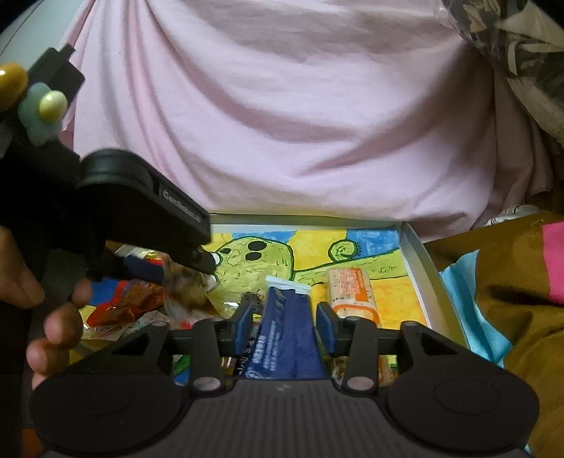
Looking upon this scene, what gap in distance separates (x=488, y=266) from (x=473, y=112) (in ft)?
0.935

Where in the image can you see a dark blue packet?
[284,331]

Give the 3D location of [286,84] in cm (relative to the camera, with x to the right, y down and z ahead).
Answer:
(0.4, -22.8, 32.1)

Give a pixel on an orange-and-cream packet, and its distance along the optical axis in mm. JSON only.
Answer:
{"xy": [352, 292], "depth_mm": 192}

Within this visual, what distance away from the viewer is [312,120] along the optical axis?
0.311 metres

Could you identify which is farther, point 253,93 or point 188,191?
point 188,191

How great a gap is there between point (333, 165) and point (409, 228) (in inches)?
4.87

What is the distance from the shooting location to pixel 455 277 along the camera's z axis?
19.6cm

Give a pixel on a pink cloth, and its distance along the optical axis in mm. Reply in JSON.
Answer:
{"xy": [282, 105], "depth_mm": 320}

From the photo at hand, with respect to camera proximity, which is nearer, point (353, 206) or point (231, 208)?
point (353, 206)

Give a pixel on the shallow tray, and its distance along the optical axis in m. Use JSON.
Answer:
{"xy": [420, 254], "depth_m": 0.241}

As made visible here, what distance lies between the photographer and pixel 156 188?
10.7cm

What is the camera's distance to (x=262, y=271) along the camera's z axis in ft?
0.948

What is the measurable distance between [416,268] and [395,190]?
10.6 centimetres

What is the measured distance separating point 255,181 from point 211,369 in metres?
0.284

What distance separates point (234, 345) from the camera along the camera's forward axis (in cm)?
9.0

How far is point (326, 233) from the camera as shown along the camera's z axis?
0.336 metres

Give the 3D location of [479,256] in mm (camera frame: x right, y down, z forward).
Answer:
(164, 10, 175)

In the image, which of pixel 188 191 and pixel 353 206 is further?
pixel 188 191

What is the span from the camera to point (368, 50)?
0.299 m

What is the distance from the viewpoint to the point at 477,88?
0.272 metres
